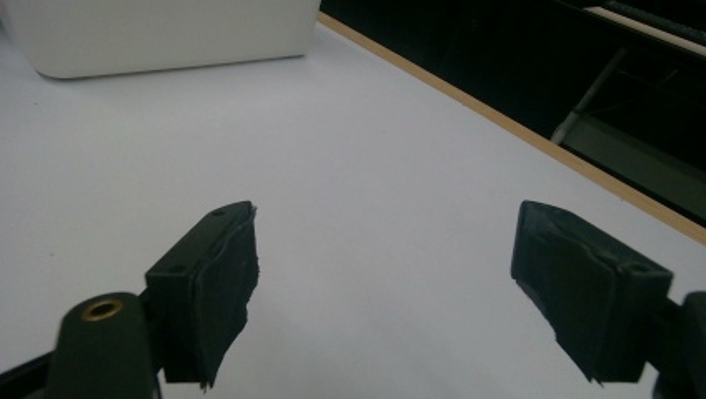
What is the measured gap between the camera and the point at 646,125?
5.077 ft

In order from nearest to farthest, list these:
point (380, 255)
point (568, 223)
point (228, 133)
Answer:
point (568, 223)
point (380, 255)
point (228, 133)

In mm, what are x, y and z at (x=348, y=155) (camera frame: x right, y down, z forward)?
(-3, -37, 303)

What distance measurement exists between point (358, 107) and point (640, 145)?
1601mm

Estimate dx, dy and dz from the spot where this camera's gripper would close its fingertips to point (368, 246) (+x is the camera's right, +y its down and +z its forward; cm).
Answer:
(0.2, 2.4, 11.9)

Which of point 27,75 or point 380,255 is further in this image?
point 27,75

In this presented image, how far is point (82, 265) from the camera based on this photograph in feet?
0.571

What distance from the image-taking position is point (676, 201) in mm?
1420

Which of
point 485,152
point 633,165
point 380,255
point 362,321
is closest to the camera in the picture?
point 362,321

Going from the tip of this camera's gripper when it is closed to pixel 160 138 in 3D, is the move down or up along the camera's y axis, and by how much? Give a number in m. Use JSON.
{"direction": "up", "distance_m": 0.050}

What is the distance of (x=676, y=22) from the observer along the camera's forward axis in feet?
4.099

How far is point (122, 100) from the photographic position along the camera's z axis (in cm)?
27.9

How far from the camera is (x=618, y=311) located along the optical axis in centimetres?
6.5

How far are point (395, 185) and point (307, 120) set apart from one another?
104 millimetres

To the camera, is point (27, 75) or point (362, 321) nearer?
point (362, 321)

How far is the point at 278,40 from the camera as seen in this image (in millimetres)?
389

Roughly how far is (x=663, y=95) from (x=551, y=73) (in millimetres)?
426

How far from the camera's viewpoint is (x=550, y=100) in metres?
1.670

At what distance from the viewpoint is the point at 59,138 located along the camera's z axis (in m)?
0.233

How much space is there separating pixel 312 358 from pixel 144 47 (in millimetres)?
284

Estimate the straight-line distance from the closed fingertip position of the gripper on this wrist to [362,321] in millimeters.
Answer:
97

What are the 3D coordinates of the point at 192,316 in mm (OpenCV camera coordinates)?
(-29, 21, 65)

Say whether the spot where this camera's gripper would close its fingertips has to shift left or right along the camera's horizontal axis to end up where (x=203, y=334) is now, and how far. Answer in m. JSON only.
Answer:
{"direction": "left", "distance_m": 0.036}

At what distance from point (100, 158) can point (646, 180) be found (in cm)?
184.2

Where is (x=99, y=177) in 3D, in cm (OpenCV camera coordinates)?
(-15.3, -1.3, 21.7)

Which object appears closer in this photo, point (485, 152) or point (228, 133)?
point (228, 133)

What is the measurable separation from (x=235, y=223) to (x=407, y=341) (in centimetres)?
13.6
